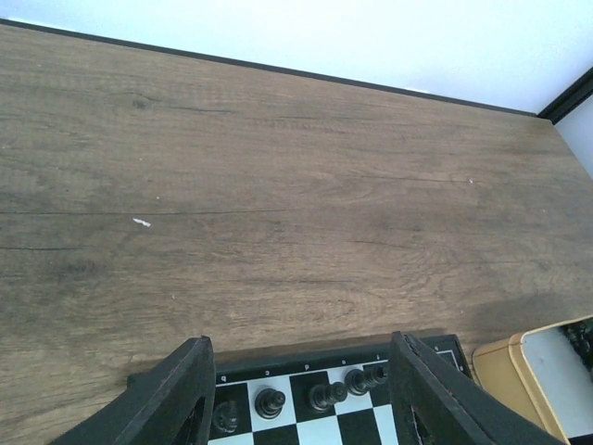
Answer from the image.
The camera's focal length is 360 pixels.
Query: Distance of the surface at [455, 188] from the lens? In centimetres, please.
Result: ~48.6 cm
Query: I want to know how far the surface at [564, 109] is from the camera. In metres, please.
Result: ~0.717 m
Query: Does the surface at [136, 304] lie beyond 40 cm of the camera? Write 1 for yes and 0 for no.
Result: 0
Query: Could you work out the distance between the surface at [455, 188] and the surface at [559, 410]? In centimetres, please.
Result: ~27.0 cm
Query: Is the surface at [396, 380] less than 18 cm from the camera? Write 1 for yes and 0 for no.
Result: 1
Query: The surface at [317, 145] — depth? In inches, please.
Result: ~17.2 in
